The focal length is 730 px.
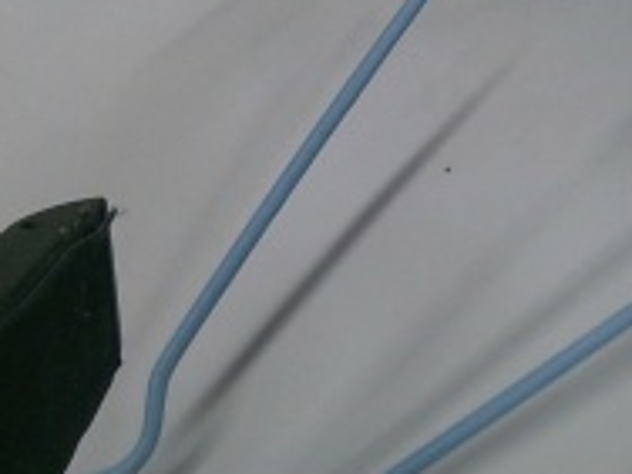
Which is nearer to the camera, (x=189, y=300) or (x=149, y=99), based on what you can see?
(x=189, y=300)

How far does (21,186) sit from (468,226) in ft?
0.45

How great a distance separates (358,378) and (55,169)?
11.5 cm

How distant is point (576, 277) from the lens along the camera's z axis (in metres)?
0.20

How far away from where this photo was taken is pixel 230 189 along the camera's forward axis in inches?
8.75

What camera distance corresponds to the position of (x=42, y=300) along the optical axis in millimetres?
80

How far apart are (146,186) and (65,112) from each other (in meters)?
0.04

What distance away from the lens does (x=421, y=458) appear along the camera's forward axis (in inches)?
7.12

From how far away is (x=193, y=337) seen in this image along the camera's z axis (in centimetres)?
20.1

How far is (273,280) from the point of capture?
0.21m

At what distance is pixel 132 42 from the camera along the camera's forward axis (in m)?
0.25

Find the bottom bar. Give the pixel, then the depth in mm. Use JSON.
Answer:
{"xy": [563, 361], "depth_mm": 189}

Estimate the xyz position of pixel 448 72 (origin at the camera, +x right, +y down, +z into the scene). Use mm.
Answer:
(44, -55, 239)

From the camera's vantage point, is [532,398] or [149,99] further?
[149,99]

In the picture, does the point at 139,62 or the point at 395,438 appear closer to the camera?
the point at 395,438

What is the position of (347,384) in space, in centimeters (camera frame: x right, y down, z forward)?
(0.8, 3.8, 19.2)

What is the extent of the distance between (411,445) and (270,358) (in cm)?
4.3

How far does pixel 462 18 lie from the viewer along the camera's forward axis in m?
0.25
